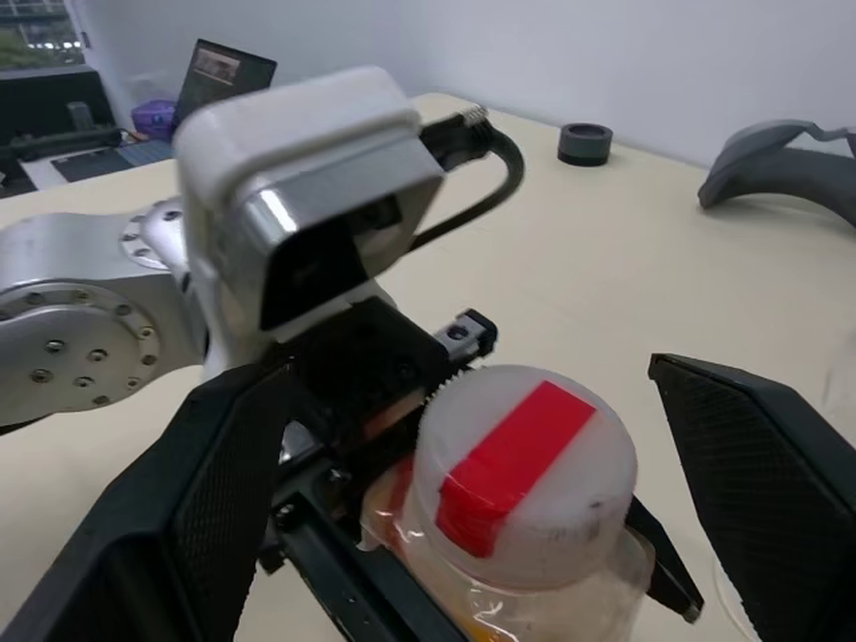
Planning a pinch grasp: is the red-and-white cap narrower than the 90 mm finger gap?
yes
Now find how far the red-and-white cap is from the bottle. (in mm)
6
